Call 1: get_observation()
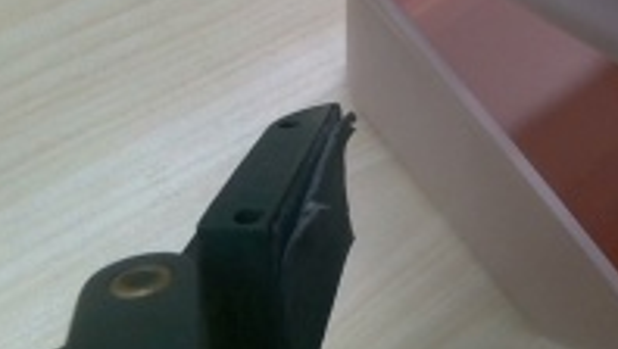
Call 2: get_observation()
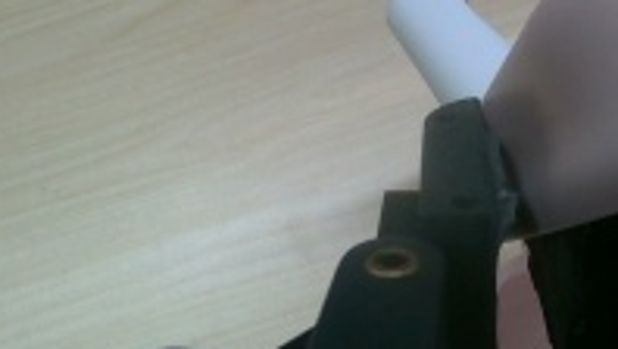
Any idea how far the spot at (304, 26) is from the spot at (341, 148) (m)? 0.068
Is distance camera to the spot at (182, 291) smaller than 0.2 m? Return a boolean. false
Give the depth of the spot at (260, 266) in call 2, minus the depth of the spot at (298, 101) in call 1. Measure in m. 0.061
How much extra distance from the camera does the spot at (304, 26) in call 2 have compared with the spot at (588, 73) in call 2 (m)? 0.285
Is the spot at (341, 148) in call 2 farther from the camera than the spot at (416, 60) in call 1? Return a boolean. true
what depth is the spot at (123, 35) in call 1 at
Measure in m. 0.278
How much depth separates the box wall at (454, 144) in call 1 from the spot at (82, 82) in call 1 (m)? 0.083
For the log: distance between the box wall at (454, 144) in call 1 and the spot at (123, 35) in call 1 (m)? 0.149
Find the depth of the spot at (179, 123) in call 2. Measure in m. 0.349
